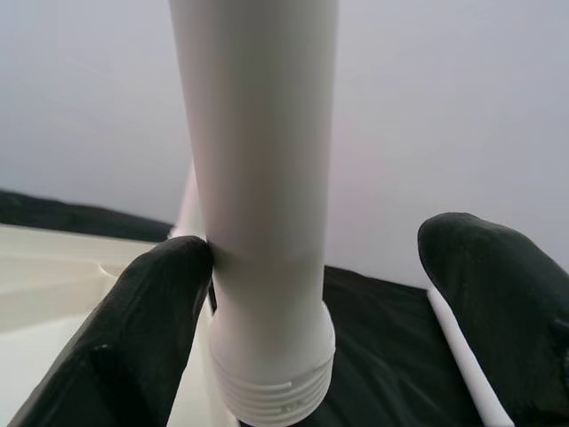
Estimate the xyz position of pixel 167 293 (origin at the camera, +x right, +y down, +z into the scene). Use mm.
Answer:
(-24, 17, 72)

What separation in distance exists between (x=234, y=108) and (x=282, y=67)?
0.01 metres

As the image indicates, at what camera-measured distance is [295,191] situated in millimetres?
83

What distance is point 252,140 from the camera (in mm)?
75

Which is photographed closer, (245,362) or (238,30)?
(238,30)

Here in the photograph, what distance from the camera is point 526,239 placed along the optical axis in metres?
0.07

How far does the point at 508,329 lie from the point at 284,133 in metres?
0.06

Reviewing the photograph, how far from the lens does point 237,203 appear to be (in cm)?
8.2

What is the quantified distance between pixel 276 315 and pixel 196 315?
2.2 cm

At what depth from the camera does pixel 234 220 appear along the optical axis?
85 mm

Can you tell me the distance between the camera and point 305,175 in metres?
0.08

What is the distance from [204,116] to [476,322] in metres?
0.07

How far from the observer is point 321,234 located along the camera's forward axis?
0.09m

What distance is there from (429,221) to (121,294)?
7.6cm

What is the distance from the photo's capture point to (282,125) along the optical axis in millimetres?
75

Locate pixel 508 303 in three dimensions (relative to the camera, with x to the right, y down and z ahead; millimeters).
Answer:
(42, 18, 68)

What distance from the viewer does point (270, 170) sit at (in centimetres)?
7.9

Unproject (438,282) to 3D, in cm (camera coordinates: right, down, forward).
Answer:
(3.9, 1.8, 9.1)

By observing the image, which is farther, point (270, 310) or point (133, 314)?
point (270, 310)

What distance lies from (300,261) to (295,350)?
0.03 metres
